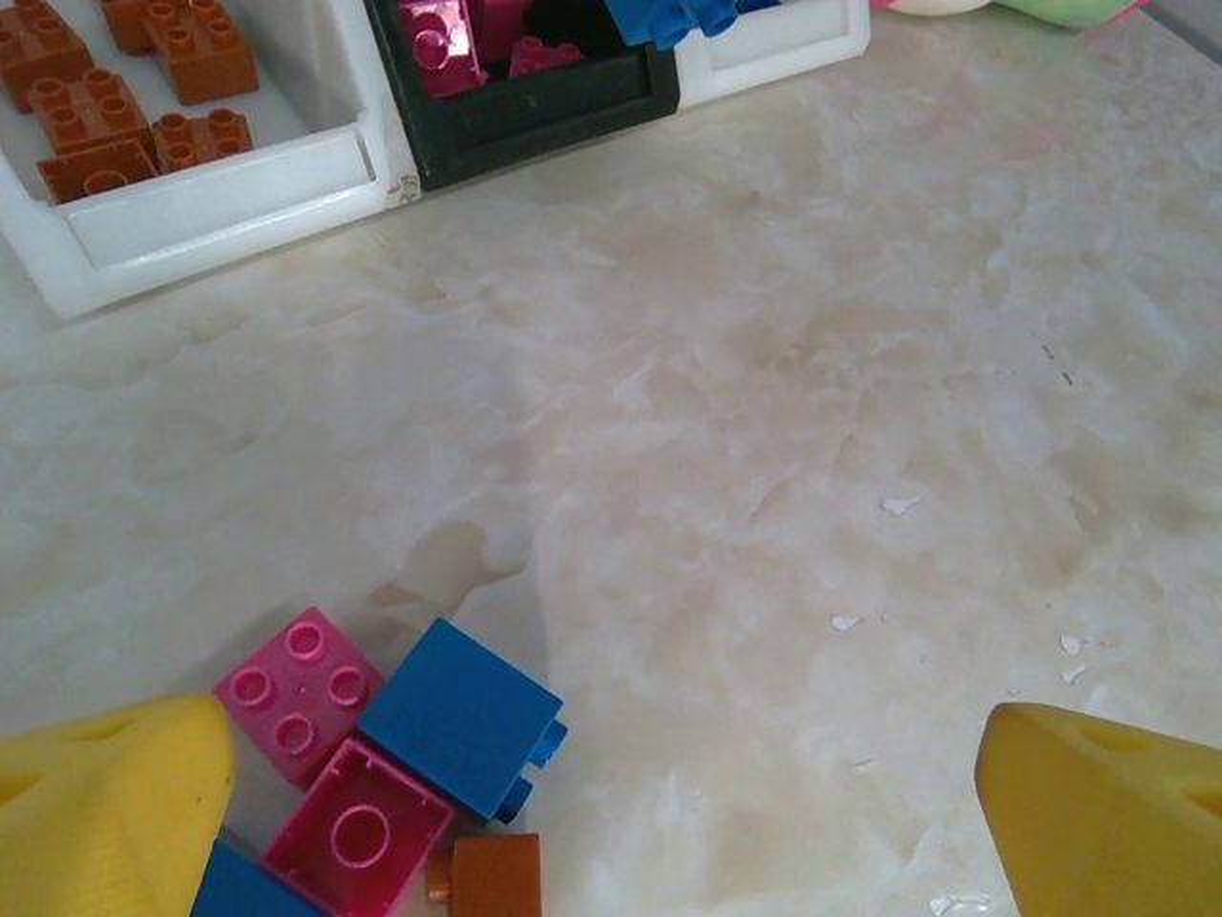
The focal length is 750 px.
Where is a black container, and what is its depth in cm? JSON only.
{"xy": [478, 132], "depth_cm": 27.1}
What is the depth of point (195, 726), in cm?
8.7
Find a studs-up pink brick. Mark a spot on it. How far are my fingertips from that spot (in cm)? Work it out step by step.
Where the fingertips would meet: at (604, 739), depth: about 9.4 cm
Studs-up pink brick: at (298, 696), depth: about 18.5 cm
Forward = object depth - fingertip depth = 18.5 - 9.4 = 9.1 cm
Right of the fingertips: about -7.5 cm
Down from the fingertips: about 2.3 cm
Distance = sqrt(forward^2 + right^2 + down^2) = sqrt(9.1^2 + (-7.5)^2 + 2.3^2) = 12.0 cm
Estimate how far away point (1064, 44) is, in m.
0.45
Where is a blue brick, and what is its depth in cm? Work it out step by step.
Pixel: (461, 717)
Opposite edges: (396, 675), (527, 763)
Apparent size = sqrt((527 - 396)^2 + (763 - 675)^2) = 158 px
True size: about 3.8 cm
Distance from the camera = focal length * true size / apparent size = 750 * 3.8 / 158 = 18.0 cm
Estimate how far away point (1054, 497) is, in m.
0.28
